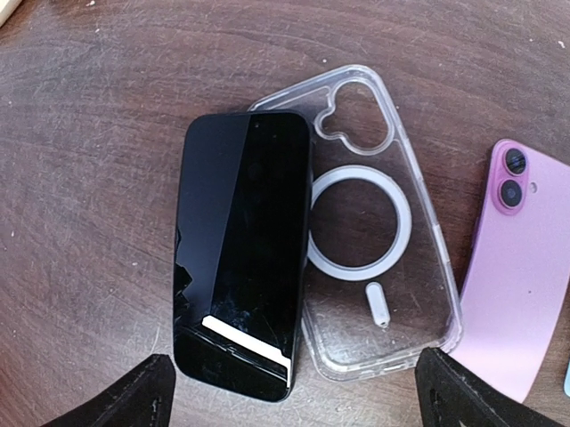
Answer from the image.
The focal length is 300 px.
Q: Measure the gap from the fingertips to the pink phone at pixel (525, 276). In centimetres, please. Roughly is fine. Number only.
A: 13
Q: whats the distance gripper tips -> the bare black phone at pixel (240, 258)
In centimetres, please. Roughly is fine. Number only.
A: 6
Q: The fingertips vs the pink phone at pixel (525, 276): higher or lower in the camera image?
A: lower
